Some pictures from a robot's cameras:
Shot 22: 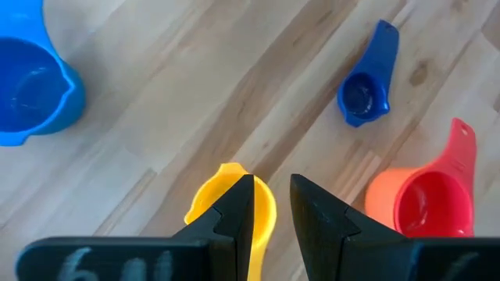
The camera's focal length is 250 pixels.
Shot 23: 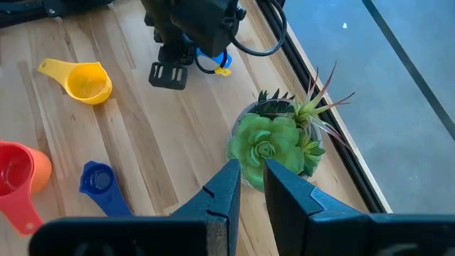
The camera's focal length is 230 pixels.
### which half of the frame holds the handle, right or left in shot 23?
left

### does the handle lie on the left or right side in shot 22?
right

